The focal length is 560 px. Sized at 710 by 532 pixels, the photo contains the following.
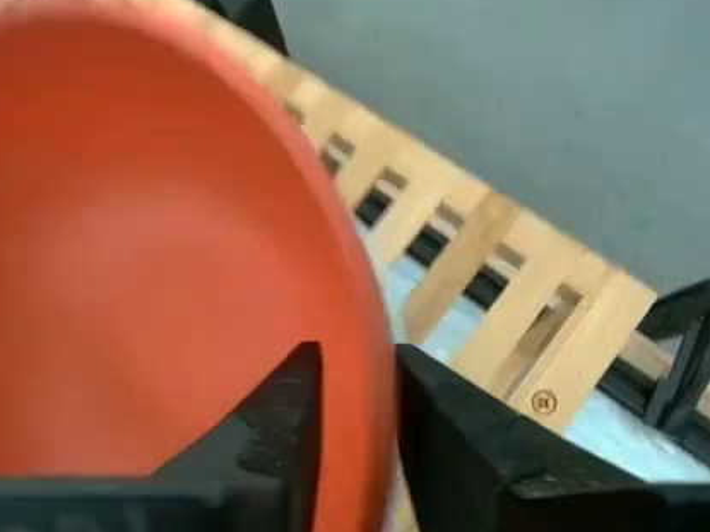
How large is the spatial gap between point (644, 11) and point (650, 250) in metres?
0.562

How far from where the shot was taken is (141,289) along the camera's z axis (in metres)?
0.156

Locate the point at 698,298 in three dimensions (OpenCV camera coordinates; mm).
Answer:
(203, 19, 346)

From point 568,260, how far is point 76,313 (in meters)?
0.169

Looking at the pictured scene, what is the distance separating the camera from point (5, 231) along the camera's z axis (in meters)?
0.153

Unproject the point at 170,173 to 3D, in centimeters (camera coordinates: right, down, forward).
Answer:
(-5.0, -2.5, 14.6)

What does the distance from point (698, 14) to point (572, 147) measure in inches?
17.01

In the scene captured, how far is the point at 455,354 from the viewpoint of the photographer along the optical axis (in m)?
0.202

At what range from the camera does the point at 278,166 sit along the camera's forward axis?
0.420 feet

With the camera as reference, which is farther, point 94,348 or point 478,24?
point 478,24

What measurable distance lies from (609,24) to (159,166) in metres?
1.405

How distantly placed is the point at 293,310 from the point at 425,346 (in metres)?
0.080

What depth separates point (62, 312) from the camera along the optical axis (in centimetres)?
15.9

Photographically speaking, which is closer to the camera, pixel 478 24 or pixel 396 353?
pixel 396 353

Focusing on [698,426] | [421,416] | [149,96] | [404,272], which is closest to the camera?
[421,416]

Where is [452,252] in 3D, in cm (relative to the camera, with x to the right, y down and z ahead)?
(3.6, -0.5, 21.1)

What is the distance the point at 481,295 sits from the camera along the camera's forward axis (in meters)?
0.212

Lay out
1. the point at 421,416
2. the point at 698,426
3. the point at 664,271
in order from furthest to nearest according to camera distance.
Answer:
the point at 664,271, the point at 698,426, the point at 421,416

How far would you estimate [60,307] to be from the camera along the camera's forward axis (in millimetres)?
159

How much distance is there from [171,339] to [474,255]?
0.114 metres

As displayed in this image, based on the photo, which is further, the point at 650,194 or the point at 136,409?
the point at 650,194

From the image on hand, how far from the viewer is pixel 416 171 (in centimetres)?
21.9

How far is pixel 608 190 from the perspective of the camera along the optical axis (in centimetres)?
119.8
